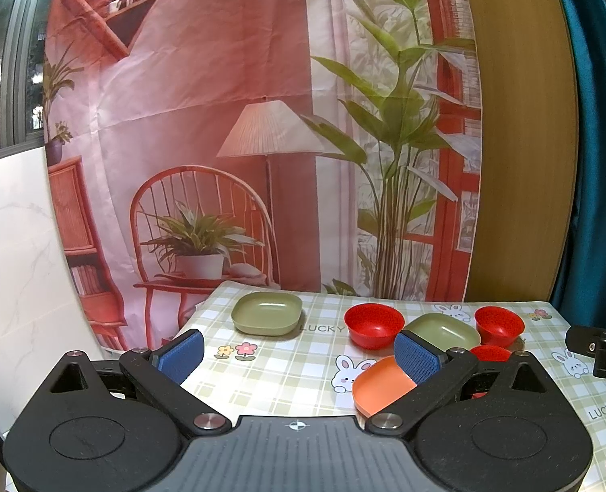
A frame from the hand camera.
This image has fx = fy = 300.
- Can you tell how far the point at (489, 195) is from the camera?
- 59.7 cm or so.
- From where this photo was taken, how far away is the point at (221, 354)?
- 52.7 cm, roughly.
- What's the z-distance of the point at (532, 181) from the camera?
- Around 55.3 cm.
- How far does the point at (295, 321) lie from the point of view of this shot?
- Roughly 58.0 cm.
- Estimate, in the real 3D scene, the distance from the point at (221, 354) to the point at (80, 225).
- Straight line: 62.1 cm.
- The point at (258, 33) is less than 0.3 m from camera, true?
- no
